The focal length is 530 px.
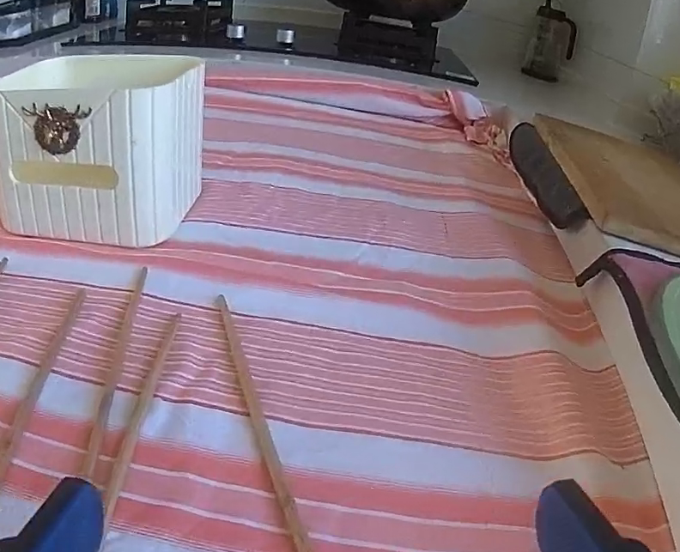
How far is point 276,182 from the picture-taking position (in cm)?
50.1

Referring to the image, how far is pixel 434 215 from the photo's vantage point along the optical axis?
1.581 ft

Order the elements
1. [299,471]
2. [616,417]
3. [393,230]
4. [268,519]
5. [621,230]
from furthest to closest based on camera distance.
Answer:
[393,230] → [621,230] → [616,417] → [299,471] → [268,519]

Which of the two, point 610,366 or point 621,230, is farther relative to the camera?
point 621,230

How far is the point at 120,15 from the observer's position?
1.21m

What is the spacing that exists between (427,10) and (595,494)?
34.69 inches

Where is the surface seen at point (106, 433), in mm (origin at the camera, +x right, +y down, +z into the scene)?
(-117, 78, 239)

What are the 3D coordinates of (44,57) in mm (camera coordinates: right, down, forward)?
(-493, -383, 739)

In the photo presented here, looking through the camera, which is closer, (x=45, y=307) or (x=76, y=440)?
(x=76, y=440)

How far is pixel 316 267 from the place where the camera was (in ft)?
1.27

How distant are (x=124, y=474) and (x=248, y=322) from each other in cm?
13.2

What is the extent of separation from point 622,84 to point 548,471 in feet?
2.65

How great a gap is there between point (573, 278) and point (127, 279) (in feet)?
1.15

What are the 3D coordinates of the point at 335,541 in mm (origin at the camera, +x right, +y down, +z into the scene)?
(-1, 115, 208)

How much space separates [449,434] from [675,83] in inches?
31.50

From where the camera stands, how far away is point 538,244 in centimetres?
46.4

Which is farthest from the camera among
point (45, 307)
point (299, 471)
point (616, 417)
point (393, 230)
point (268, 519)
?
point (393, 230)

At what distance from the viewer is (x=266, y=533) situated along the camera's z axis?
0.682 feet

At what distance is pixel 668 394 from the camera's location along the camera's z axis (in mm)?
234

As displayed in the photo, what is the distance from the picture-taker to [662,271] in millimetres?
334

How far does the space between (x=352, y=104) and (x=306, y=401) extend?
553 millimetres

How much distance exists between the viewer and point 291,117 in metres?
0.68
